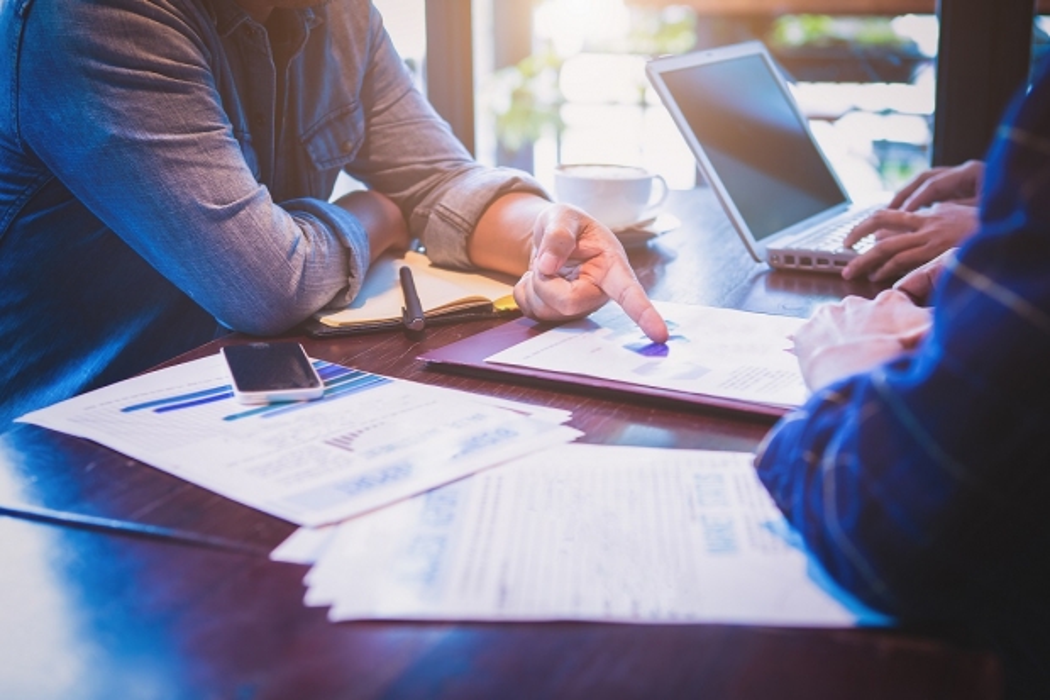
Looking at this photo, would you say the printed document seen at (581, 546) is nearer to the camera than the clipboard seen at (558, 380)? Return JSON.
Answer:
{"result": true}
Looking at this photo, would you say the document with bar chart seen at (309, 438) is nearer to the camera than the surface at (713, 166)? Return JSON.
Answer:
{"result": true}
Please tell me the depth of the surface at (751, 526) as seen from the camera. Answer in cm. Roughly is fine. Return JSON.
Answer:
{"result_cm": 74}
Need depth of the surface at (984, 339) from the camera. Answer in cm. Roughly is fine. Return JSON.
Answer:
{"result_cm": 65}
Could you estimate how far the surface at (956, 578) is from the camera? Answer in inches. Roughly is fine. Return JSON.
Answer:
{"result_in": 26}
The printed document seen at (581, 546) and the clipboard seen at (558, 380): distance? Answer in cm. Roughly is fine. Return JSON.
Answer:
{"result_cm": 20}
